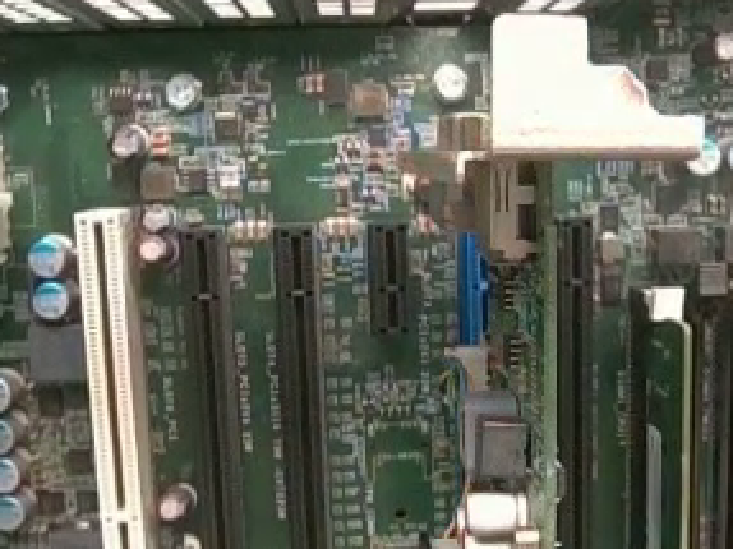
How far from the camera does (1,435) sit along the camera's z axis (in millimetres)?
225

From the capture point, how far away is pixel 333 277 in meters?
0.229

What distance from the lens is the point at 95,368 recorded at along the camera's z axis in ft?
0.713

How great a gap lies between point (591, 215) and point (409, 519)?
8.2 centimetres

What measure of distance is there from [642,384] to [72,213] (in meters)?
0.133

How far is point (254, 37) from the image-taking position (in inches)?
8.79

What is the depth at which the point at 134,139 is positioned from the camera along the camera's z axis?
0.217 meters

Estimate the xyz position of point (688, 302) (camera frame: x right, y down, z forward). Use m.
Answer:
(0.071, 0.006, 0.216)

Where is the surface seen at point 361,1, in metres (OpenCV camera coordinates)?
(-0.001, -0.051, 0.192)

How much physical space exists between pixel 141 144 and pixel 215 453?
0.231 feet

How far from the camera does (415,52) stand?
0.224m

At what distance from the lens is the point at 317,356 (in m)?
0.225

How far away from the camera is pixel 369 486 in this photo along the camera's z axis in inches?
9.22

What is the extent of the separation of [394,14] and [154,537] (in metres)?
0.127

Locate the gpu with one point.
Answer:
(478, 471)
